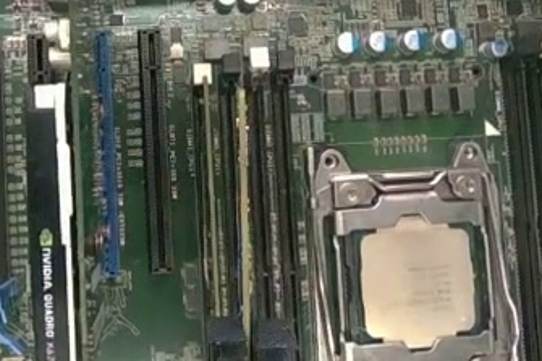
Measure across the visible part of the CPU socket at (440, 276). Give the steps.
Real span ≈ 7.3 cm
Edges: (320, 280), (507, 274)
Apparent span = √((507 - 320)² + (280 - 274)²) = 187 px
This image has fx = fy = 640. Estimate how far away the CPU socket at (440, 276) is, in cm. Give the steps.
Depth = focal length × real span / apparent span = 640 × 7.3 / 187 = 25.0 cm
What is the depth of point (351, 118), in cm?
25.0
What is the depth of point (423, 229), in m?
0.243
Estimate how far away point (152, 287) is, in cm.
24.0
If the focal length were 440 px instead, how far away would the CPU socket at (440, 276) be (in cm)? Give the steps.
Depth = focal length × real span / apparent span = 440 × 7.3 / 187 = 17.2 cm
